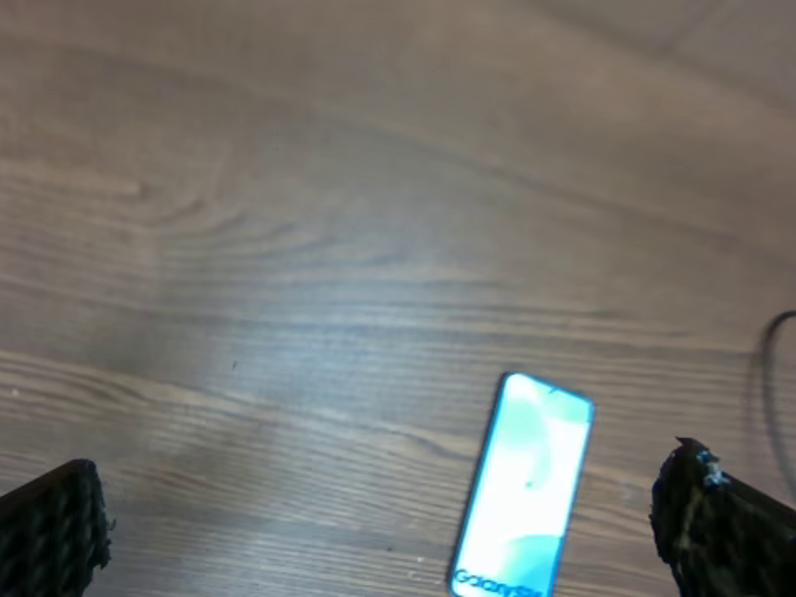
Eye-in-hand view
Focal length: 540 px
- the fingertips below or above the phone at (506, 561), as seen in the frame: above
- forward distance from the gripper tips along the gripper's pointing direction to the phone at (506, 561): 18cm
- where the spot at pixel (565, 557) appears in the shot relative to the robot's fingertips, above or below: below
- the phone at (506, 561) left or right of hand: right
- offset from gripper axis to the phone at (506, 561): right 10cm; down 25cm
